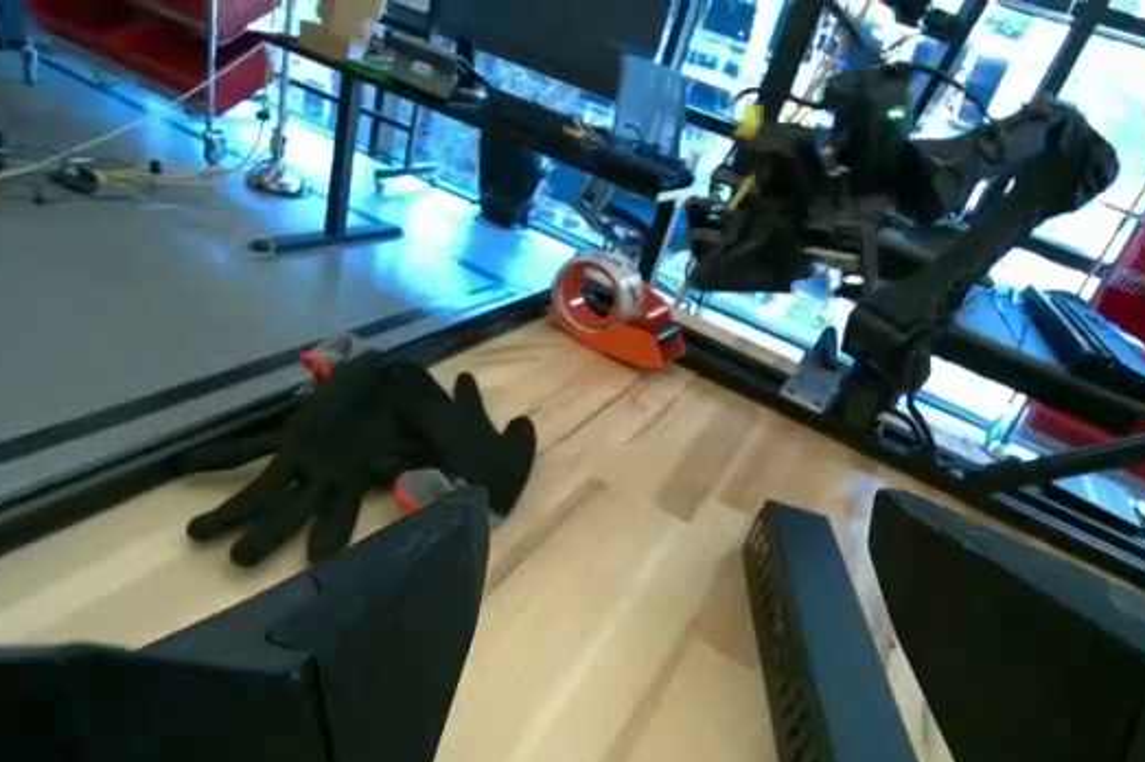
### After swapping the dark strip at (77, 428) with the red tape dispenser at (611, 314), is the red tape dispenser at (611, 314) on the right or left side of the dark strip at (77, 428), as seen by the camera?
left

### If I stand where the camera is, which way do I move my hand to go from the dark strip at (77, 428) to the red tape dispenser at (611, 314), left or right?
right

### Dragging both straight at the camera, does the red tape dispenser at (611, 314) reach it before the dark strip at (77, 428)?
yes

